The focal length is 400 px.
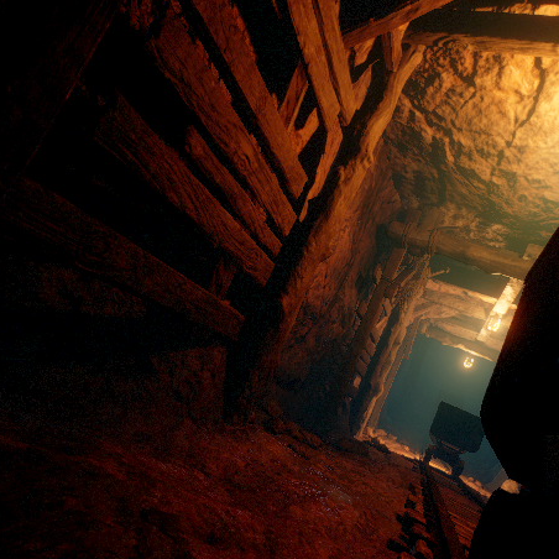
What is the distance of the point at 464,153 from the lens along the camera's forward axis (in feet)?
17.7

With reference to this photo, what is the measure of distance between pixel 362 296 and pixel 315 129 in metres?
5.13

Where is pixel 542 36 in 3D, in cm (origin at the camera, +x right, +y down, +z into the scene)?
(219, -202, 329)

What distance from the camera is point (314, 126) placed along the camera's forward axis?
12.7 ft

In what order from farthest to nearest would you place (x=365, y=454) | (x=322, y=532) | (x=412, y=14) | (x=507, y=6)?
(x=365, y=454) → (x=507, y=6) → (x=412, y=14) → (x=322, y=532)

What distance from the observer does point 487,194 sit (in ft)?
19.3

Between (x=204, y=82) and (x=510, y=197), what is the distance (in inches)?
198

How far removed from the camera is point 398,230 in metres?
6.99

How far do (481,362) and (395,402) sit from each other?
23.1ft

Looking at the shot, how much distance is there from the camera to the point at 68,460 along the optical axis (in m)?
1.52

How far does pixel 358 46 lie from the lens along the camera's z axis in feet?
12.4

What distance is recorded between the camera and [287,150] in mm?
3116

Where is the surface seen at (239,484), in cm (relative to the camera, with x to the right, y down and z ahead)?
(-26, 137, 259)

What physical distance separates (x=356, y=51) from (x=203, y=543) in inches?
161

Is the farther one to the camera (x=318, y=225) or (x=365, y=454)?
(x=365, y=454)

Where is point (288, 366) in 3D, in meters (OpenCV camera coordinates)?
(0.15, 1.34, 5.95)

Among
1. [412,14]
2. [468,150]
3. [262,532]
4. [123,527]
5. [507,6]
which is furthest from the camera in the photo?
[468,150]

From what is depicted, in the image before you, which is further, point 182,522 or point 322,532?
point 322,532

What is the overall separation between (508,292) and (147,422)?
24.8 ft

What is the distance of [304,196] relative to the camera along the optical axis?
411 cm

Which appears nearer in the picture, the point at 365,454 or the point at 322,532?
the point at 322,532

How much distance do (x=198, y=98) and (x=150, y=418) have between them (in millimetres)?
2070

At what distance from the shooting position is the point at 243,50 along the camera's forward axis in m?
2.37
